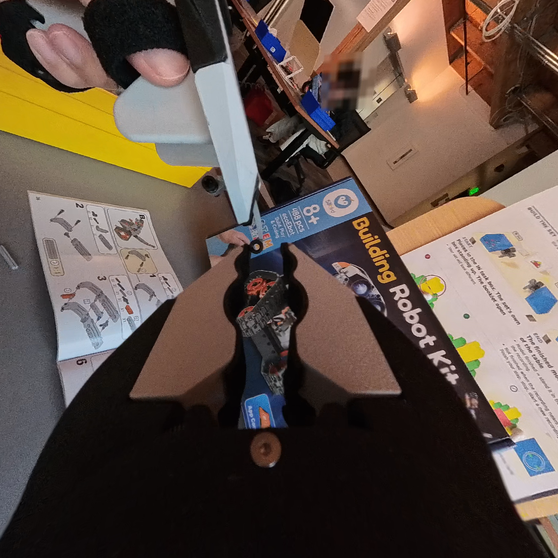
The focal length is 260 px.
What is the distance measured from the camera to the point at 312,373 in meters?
0.070

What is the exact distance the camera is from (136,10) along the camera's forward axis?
9.2 cm

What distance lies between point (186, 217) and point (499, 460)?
0.496 metres

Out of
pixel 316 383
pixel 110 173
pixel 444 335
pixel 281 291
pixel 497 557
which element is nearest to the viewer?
pixel 497 557

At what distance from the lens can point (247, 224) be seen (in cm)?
16.1

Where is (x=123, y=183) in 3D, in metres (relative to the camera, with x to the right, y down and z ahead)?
(-0.215, -0.132, 0.344)

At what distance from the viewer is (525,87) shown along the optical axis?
465.2 centimetres

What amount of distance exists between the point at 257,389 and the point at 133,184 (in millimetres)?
321

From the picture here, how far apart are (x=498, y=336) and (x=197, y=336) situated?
37.3 centimetres

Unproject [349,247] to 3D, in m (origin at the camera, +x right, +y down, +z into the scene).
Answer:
(0.084, -0.039, 0.316)

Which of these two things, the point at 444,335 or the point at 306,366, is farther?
the point at 444,335

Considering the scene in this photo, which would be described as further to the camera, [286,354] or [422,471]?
[286,354]

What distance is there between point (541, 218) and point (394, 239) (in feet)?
0.537

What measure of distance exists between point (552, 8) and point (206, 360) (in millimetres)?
5948

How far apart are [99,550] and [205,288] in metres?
0.070

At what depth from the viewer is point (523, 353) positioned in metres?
0.307

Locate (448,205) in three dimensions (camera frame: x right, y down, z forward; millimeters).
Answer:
(235, -104, 367)

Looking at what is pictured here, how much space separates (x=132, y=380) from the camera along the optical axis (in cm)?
6.7

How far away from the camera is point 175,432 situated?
0.054 meters

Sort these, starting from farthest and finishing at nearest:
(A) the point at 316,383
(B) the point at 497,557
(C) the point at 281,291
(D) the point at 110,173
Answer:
1. (D) the point at 110,173
2. (C) the point at 281,291
3. (A) the point at 316,383
4. (B) the point at 497,557

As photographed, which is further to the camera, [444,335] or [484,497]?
[444,335]

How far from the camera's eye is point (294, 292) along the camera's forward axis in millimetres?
102

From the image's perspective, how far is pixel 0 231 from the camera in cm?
22.0
